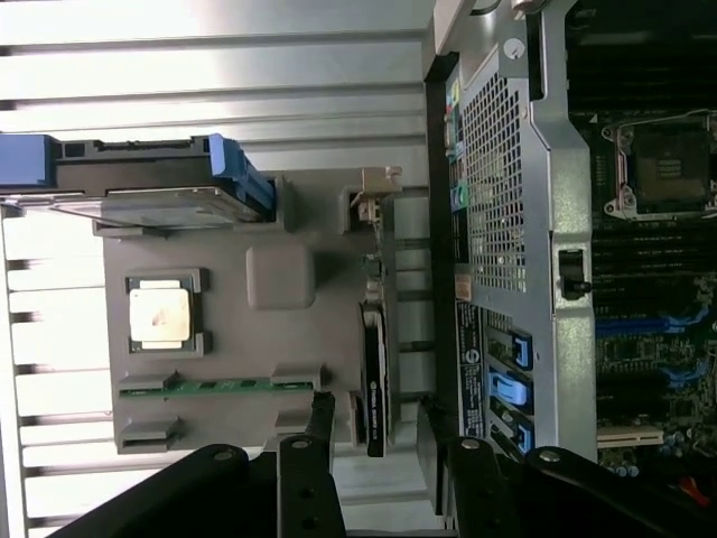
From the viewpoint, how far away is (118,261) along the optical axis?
1.068 ft

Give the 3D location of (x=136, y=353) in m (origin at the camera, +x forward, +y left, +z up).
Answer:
(0.317, 0.160, -0.057)

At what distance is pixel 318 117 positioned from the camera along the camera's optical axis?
336 millimetres

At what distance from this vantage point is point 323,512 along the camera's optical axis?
2.97 inches

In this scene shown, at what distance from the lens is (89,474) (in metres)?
0.336

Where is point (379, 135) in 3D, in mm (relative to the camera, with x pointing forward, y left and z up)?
(337, -17, 106)

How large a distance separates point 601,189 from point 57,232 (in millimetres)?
408

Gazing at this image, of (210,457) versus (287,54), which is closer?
(210,457)

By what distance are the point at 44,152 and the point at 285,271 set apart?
0.107m

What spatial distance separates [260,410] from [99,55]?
0.966 feet

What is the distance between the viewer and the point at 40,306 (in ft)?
1.088

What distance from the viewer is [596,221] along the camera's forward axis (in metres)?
0.325

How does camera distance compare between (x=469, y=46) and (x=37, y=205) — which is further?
(x=469, y=46)

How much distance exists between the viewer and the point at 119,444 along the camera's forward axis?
305mm

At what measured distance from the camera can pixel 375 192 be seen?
214mm

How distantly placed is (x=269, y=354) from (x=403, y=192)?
0.526 ft

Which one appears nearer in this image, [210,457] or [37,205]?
[210,457]

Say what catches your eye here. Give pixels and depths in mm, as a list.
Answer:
- gpu (376, 376): 261 mm
